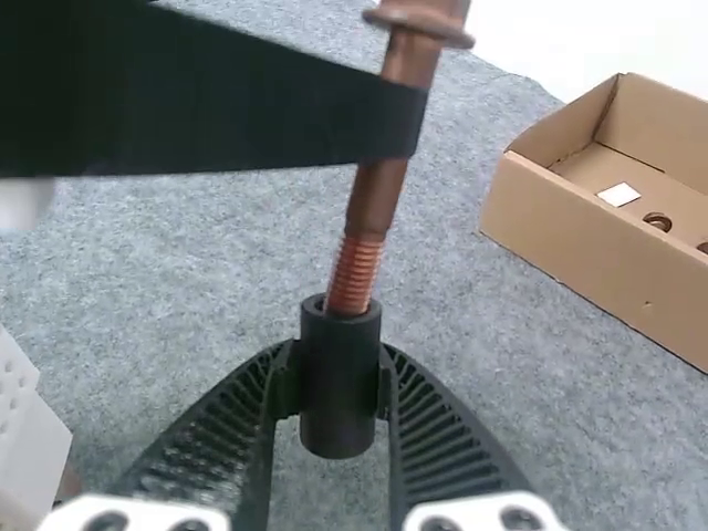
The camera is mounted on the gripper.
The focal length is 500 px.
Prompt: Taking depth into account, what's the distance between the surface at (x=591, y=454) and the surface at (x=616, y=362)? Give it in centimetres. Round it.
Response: Straight line: 6 centimetres.

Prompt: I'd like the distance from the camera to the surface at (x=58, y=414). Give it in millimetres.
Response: 242 millimetres.

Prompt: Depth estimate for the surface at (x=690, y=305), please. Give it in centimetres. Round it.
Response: Looks like 28 centimetres.

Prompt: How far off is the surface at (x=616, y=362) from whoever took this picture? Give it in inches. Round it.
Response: Close to 12 inches.

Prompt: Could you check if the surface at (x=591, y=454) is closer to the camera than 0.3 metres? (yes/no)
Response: Yes

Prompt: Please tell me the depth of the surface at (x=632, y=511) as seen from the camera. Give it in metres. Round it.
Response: 0.24 metres from the camera.

